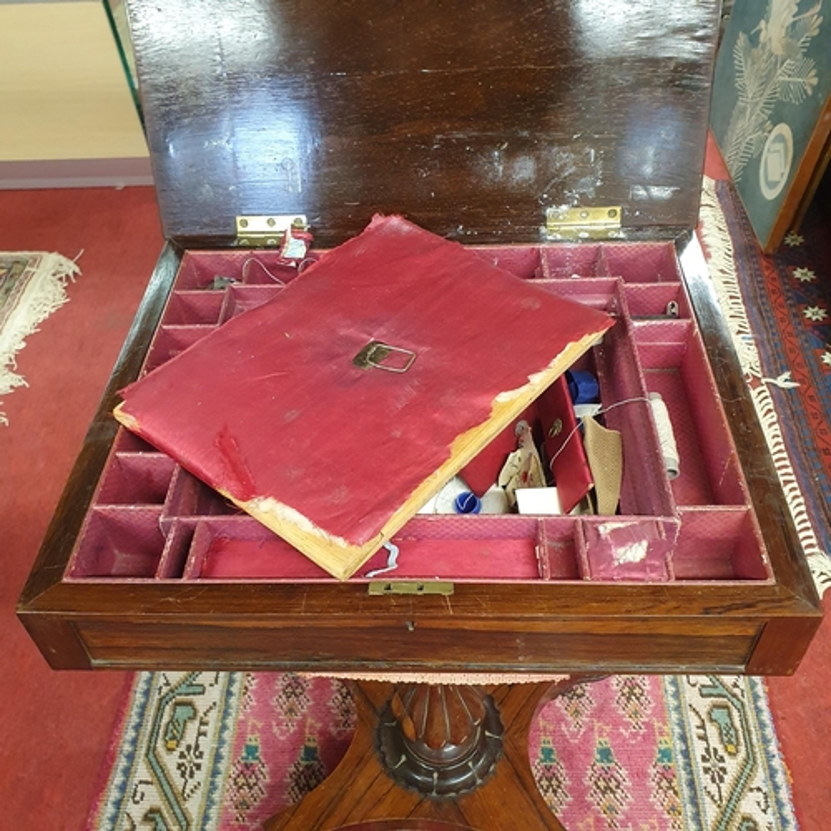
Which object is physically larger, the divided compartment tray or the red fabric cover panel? the divided compartment tray
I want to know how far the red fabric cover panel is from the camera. around 0.817 meters
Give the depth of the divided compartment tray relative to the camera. around 0.803 meters
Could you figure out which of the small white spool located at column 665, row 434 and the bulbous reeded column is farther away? the bulbous reeded column
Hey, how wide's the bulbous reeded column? around 0.108 meters
